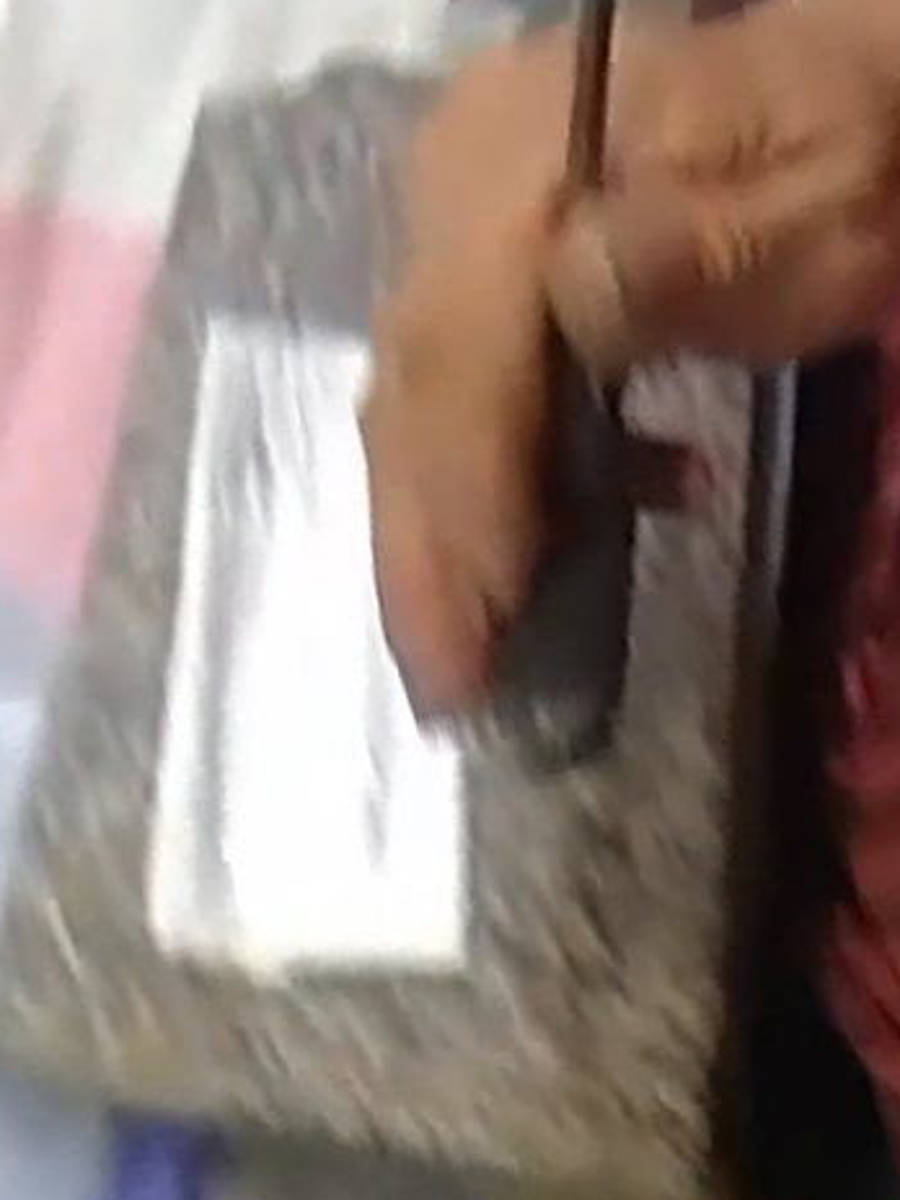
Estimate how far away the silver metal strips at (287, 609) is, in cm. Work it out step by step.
Opposite edges: (307, 324), (307, 976)
True size ≈ 12.8 cm
Size in pixels = 976 − 324 = 652 px
Focal length ≈ 1870 px
Depth = focal length × true size / size in pixels = 1870 × 12.8 / 652 = 36.7 cm
